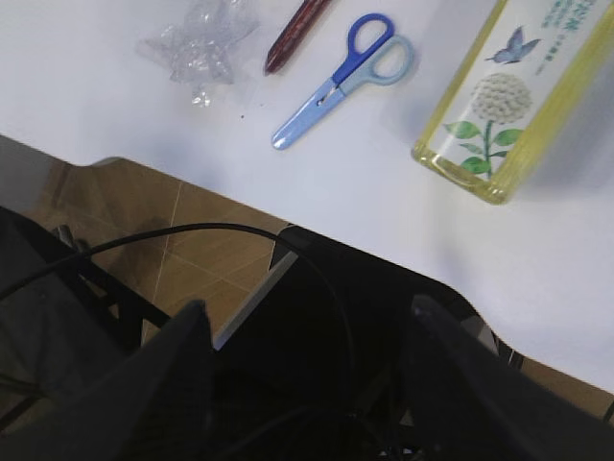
An arm moving in from the image's left side grabs the first object it reaches horizontally. Which is it, the bottle at pixel [538, 52] or the blue scissors? Answer in JSON.
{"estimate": "the blue scissors"}
Split the photo with one vertical cut so the bottle at pixel [538, 52] and the blue scissors land in different parts: is the blue scissors in the left or right part? Answer in JSON.
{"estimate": "left"}
